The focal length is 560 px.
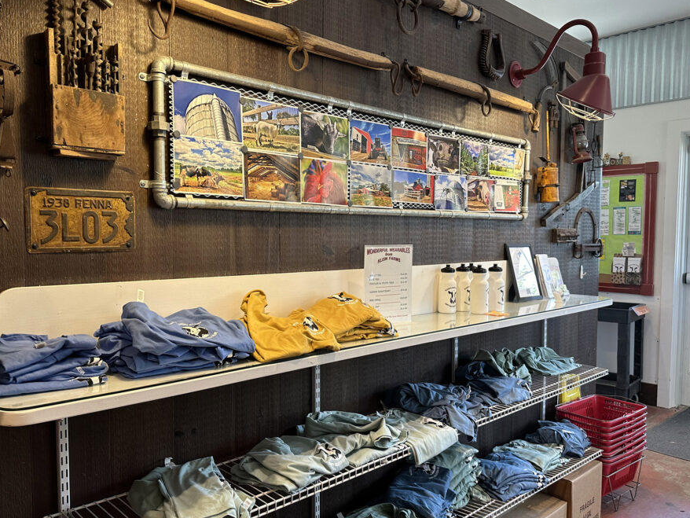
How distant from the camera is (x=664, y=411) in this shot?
473cm

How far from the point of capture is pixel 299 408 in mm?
2139

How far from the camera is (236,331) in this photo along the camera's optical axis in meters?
1.65

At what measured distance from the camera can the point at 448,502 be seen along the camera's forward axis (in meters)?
2.20

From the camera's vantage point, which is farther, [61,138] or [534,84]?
[534,84]

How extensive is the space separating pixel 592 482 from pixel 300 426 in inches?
69.8

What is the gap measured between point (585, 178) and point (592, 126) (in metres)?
0.41

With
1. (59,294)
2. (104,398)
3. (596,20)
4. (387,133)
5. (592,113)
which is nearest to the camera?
(104,398)

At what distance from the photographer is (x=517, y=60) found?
3072 mm

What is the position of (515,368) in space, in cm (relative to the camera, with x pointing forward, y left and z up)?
(285, -87, -56)

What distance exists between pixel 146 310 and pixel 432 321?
1.27 m

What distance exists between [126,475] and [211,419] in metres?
0.31

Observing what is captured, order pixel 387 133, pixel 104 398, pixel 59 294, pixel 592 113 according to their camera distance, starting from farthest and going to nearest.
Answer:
pixel 592 113, pixel 387 133, pixel 59 294, pixel 104 398

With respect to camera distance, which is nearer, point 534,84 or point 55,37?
point 55,37

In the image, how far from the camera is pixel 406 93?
8.20 feet

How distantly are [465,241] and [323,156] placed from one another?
1001mm

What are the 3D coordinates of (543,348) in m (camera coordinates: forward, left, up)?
(3.14, -1.11, -0.50)

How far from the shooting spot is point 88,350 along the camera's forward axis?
145 centimetres

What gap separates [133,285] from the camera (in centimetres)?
170

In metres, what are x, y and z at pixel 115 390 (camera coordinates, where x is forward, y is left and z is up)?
(1.33, 0.54, -0.31)

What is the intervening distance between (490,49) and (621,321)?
9.06 ft

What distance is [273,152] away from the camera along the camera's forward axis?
202 centimetres

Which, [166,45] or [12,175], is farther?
[166,45]
